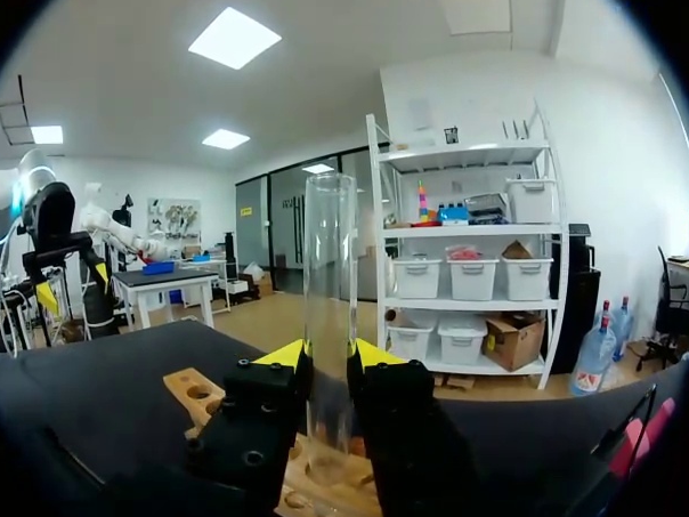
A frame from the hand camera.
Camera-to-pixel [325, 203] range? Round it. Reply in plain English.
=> In camera coordinates, pixel [325, 203] has a depth of 0.1m.
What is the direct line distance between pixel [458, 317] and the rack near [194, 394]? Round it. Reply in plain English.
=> The Euclidean distance from pixel [458, 317] to the rack near [194, 394] measures 1.6m.
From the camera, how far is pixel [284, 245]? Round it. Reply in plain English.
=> The distance from the camera to pixel [284, 245] is 4.2m.
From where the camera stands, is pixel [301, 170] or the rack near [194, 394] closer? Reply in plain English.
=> From the camera's viewpoint, the closer of pixel [301, 170] and the rack near [194, 394] is the rack near [194, 394].
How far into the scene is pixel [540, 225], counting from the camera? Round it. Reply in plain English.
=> From the viewpoint of this photo, pixel [540, 225] is 1.0m away.
